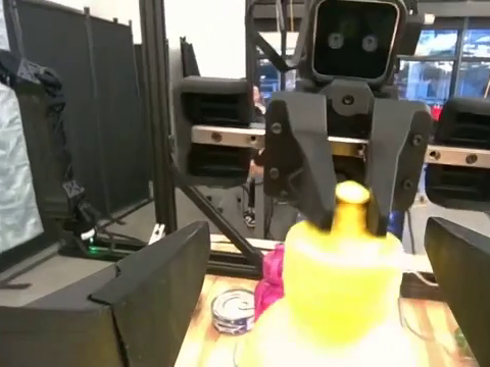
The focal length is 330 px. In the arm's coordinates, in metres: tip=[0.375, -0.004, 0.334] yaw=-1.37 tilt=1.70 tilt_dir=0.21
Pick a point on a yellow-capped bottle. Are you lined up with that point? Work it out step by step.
Yellow-capped bottle: pixel (331, 325)
Going straight down, the gripper lands at: (325, 252)
Error right in the picture ≈ 0.002 m
Error up in the picture ≈ -0.005 m
Picture right, in the arm's axes = (cos(yaw), sin(yaw)) = (cos(-1.37), sin(-1.37)) = (0.199, -0.980)
Picture up, in the arm's axes = (-sin(yaw), cos(yaw)) = (0.980, 0.199)
Move = error right * picture right + error up * picture up = 0.002 * (0.199, -0.980) + (-0.005) * (0.980, 0.199) = (-0.005, -0.003) m
New position = tip + move = (0.375, -0.004) + (-0.005, -0.003) = (0.370, -0.007) m
Distance to move = sqrt((-0.005)^2 + (-0.003)^2) = 0.006 m
Lined up (within 0.02 m)? 0.006 < 0.02, so yes
